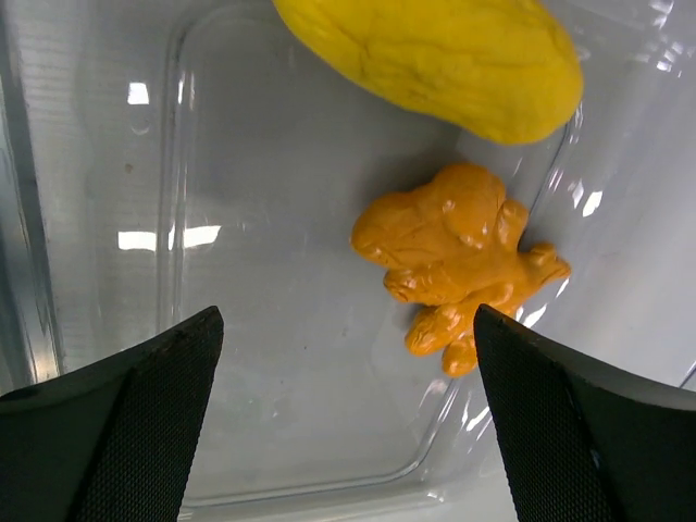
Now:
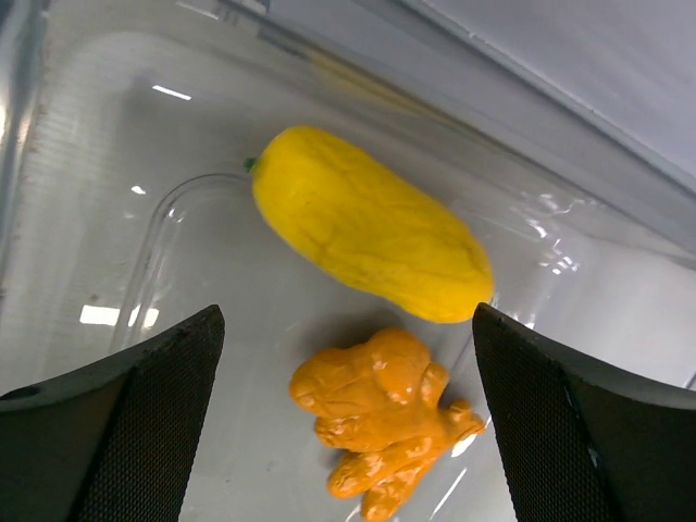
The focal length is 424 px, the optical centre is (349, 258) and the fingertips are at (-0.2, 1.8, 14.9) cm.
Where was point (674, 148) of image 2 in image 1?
out of view
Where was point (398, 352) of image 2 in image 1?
[469, 186]
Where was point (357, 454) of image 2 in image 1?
[433, 307]
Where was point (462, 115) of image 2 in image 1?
out of view
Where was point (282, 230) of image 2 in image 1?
[311, 36]
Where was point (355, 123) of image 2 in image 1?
out of view
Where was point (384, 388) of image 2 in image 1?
[456, 232]
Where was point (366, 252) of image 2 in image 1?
[419, 41]
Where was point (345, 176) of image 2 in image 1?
out of view
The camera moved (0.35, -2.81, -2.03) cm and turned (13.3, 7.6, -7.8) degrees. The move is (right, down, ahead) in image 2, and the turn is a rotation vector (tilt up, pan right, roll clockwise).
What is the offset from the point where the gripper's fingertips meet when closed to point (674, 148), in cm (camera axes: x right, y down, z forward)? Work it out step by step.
Same point in image 1: out of view, so can't triangulate
Depth: about 25.1 cm
Right of the camera: about 19.5 cm
Down from the camera: about -6.5 cm
Offset = (right, down, depth) - fingertips = (19.5, -6.5, 25.1) - (-0.2, 1.8, 14.9) = (19.7, -8.3, 10.2) cm
Would closing now pinch that exact spot? no
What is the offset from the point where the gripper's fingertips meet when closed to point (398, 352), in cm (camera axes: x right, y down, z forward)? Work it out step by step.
Same point in image 1: (469, 186)
Lens distortion: small
With the camera's turn undone = (469, 186) rotated by (-13.3, -7.6, 7.8) degrees = (411, 298)
Disparity in y = 298 - 352 = -54 px
Pixels from centre = 298 - 258 = 40 px
Depth = (focal length * move down - pixels from centre * move ahead) / disparity = (424 * (-2.81) - 40 * (-2.03)) / (-54) = (-1191.44 - (-81.2)) / (-54) = -1110.24 / (-54) = 20.6 cm
Right of the camera = (x - centre x) * depth / focal length = (398 - 349) * 20.6 / 424 = 2.4 cm
Down from the camera = (y - centre y) * depth / focal length = (352 - 258) * 20.6 / 424 = 4.6 cm
Offset = (right, down, depth) - fingertips = (2.4, 4.6, 20.6) - (-0.2, 1.8, 14.9) = (2.6, 2.8, 5.7) cm
Would closing now pinch that exact spot? no
